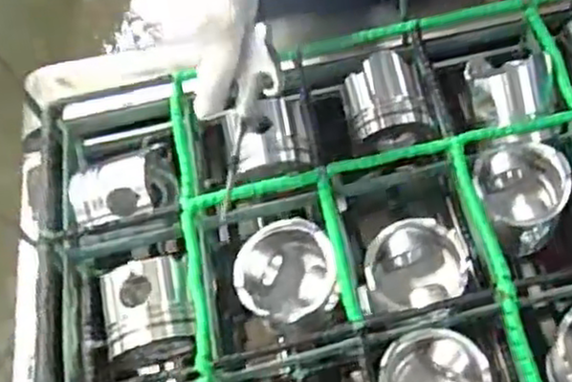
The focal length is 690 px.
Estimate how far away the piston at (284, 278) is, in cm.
63.9
